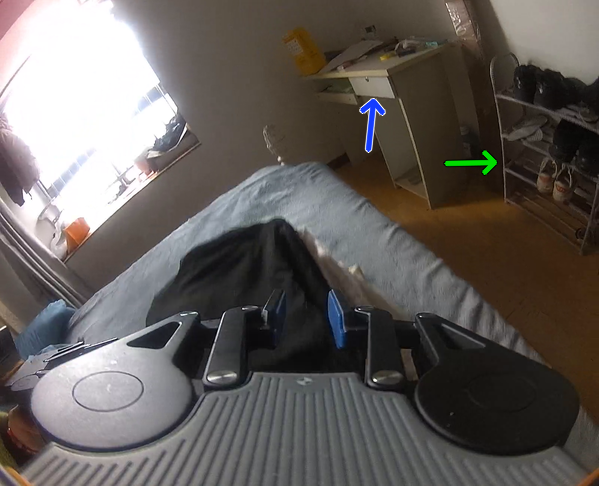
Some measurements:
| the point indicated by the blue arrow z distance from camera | 117.4 cm |
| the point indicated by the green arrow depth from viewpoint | 101.9 cm |
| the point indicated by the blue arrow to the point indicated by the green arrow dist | 62.1 cm |
